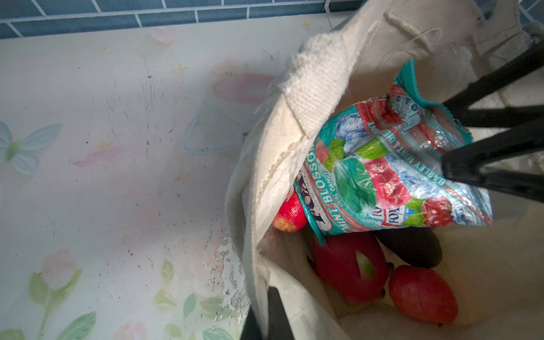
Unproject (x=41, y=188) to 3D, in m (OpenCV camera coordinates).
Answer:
(-0.340, 0.002, 0.290)

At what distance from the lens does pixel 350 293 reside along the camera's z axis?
0.617 ft

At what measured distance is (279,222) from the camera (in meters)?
0.195

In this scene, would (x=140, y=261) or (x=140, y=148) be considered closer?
(x=140, y=261)

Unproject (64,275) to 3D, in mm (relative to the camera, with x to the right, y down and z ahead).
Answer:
(-276, 113, 261)

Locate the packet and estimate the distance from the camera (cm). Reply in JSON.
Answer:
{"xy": [383, 176], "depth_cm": 13.0}

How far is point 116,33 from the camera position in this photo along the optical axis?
0.395 metres

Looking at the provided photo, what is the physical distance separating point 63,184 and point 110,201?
7.7cm

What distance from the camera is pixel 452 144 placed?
4.56 inches

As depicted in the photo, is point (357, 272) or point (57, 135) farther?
point (57, 135)

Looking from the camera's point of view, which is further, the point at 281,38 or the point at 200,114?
the point at 281,38

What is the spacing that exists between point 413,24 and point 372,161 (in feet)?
0.351

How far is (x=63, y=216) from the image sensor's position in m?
0.282

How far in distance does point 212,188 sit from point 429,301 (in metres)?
0.297

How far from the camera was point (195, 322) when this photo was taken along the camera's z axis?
10.44 inches

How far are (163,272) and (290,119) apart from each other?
0.287 m

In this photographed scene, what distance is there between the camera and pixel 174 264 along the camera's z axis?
11.14 inches

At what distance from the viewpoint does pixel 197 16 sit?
0.450 meters
